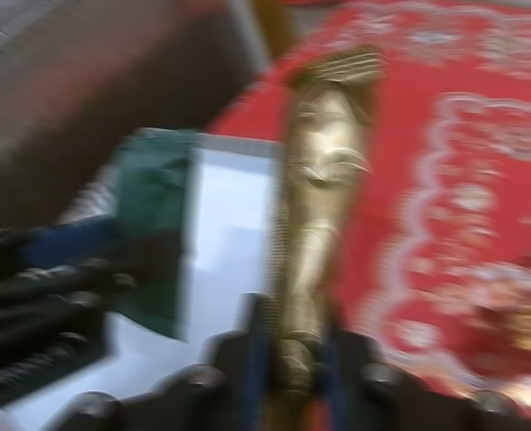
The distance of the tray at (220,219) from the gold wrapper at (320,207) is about 201 mm.
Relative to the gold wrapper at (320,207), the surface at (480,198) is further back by 131 mm.
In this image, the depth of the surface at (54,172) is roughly 456 mm.
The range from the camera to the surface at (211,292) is 255 mm.
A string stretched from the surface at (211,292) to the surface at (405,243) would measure 141 mm.
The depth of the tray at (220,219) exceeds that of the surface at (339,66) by 188 mm.
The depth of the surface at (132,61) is 512 mm.
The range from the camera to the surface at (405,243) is 235 mm.
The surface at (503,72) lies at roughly 319 mm from the camera.
